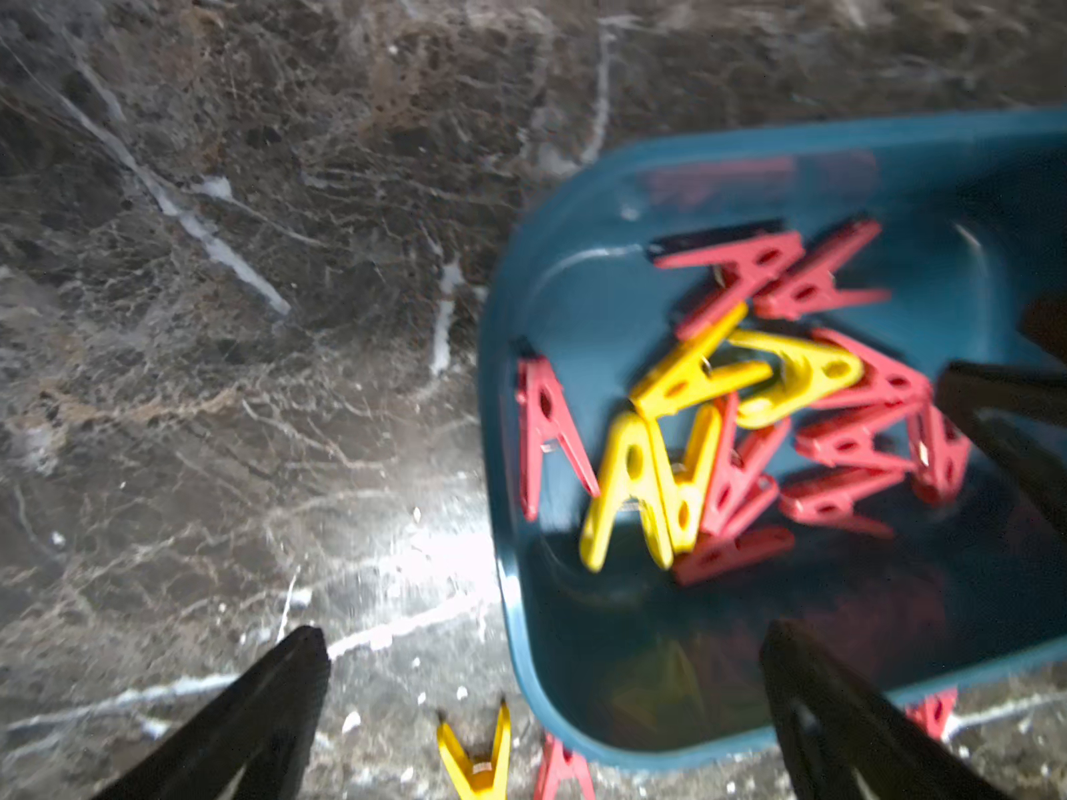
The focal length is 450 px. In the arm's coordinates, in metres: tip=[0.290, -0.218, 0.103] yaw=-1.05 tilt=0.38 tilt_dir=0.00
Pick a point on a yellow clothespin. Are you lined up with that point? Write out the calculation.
Yellow clothespin: at (477, 776)
Spot straight below the gripper: (524, 588)
Gap right in the image ≈ -0.011 m
Gap up in the image ≈ -0.116 m
Image right, in the arm's axes = (cos(yaw), sin(yaw)) = (cos(-1.05), sin(-1.05)) = (0.498, -0.867)
Image up, in the arm's axes = (-sin(yaw), cos(yaw)) = (0.867, 0.498)
Move = gap right × image right + gap up × image up = -0.011 × (0.498, -0.867) + (-0.116) × (0.867, 0.498) = (-0.106, -0.048) m
Goal = tip + move = (0.290, -0.218) + (-0.106, -0.048) = (0.184, -0.266) m
Length of the move = √((-0.106)² + (-0.048)²) = 0.116 m
Lined up (within 0.02 m)? 0.116 ≥ 0.02, so no
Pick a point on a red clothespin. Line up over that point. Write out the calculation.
Red clothespin: at (543, 407)
Spot straight below the gripper: (524, 588)
Gap right in the image ≈ 0.017 m
Gap up in the image ≈ 0.034 m
Image right, in the arm's axes = (cos(yaw), sin(yaw)) = (cos(-1.05), sin(-1.05)) = (0.498, -0.867)
Image up, in the arm's axes = (-sin(yaw), cos(yaw)) = (0.867, 0.498)
Move = gap right × image right + gap up × image up = 0.017 × (0.498, -0.867) + 0.034 × (0.867, 0.498) = (0.038, 0.002) m
Goal = tip + move = (0.290, -0.218) + (0.038, 0.002) = (0.328, -0.216) m
Length of the move = √(0.038² + 0.002²) = 0.038 m
Lined up already (within 0.02 m)? 0.038 ≥ 0.02, so no
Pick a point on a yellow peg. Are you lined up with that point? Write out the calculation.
Yellow peg: at (819, 368)
Spot straight below the gripper: (524, 588)
Gap right in the image ≈ 0.128 m
Gap up in the image ≈ 0.044 m
Image right, in the arm's axes = (cos(yaw), sin(yaw)) = (cos(-1.05), sin(-1.05)) = (0.498, -0.867)
Image up, in the arm's axes = (-sin(yaw), cos(yaw)) = (0.867, 0.498)
Move = gap right × image right + gap up × image up = 0.128 × (0.498, -0.867) + 0.044 × (0.867, 0.498) = (0.102, -0.089) m
Goal = tip + move = (0.290, -0.218) + (0.102, -0.089) = (0.392, -0.307) m
Length of the move = √(0.102² + (-0.089)²) = 0.135 m
Lined up (within 0.02 m)? 0.135 ≥ 0.02, so no
